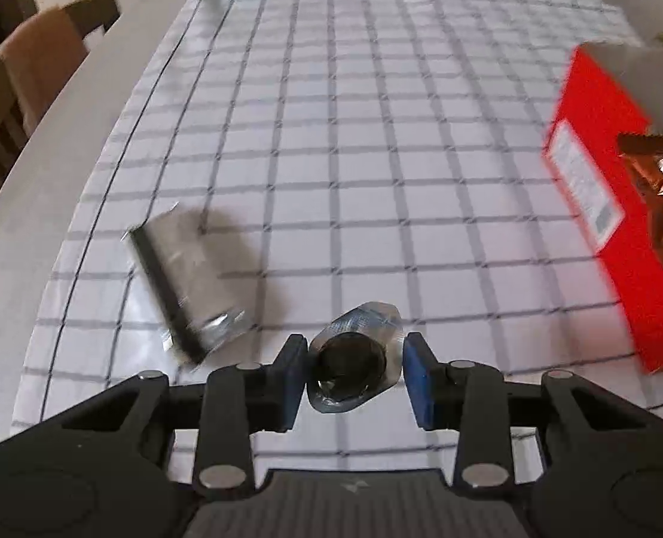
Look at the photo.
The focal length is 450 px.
10 centimeters — is the small round dark foil-wrapped snack closer than that to the camera? (yes/no)
No
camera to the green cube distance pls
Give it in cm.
Not in this picture
